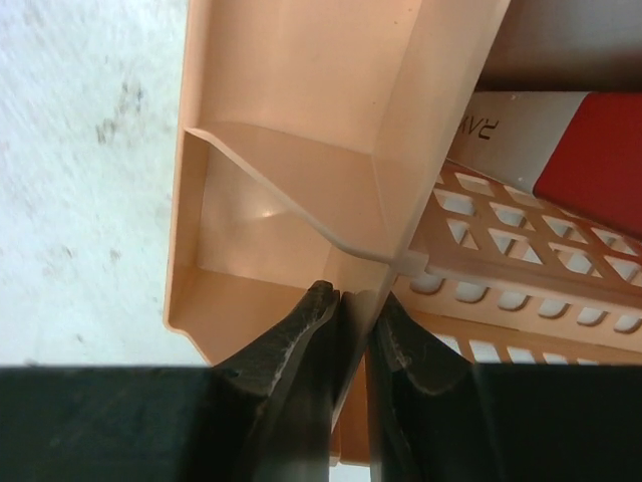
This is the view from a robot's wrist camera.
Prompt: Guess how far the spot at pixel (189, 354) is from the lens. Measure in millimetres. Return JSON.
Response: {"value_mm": 242}

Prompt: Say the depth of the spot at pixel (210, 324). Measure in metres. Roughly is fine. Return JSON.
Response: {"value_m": 0.18}

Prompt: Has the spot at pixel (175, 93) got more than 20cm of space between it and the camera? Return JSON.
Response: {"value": false}

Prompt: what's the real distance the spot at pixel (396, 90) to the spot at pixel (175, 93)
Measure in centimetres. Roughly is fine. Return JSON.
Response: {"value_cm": 8}

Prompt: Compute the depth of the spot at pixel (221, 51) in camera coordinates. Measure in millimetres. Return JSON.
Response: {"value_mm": 134}

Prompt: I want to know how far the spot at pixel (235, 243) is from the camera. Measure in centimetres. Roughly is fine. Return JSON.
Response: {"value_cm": 19}

